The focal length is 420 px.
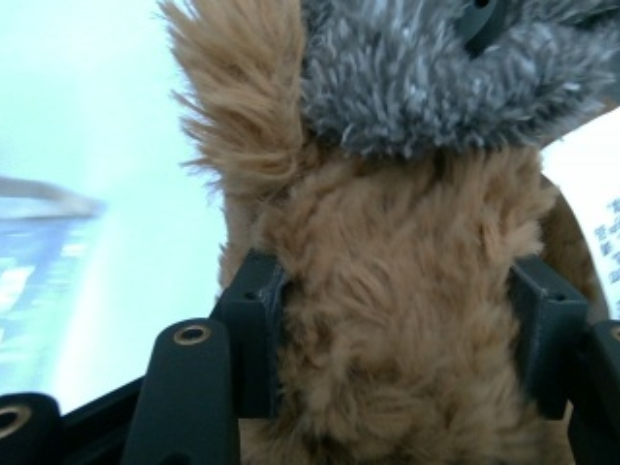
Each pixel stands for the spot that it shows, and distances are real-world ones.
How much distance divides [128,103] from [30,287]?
0.450ft

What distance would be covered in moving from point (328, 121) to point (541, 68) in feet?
0.142

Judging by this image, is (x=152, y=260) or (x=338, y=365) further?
(x=152, y=260)

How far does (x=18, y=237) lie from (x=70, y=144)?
0.232ft

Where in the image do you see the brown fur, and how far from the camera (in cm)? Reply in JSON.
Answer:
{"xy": [392, 291], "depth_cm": 8.7}

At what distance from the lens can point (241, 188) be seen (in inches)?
3.95

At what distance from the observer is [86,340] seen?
0.246 meters

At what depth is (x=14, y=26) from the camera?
370 millimetres

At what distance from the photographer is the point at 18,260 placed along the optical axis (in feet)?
0.902

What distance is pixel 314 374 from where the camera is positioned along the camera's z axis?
88 millimetres

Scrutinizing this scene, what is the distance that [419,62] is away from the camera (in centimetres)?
8.0

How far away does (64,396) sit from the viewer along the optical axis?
9.28 inches

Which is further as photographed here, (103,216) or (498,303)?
(103,216)

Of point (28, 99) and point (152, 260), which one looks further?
point (28, 99)

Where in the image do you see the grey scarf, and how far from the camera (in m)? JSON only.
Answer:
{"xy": [421, 80], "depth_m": 0.080}

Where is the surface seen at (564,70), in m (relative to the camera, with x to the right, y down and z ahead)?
(0.050, -0.031, 0.077)

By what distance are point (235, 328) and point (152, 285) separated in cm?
18.8

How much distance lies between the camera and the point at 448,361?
8.3cm

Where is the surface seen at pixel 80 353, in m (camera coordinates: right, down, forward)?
(-0.126, 0.067, 0.243)
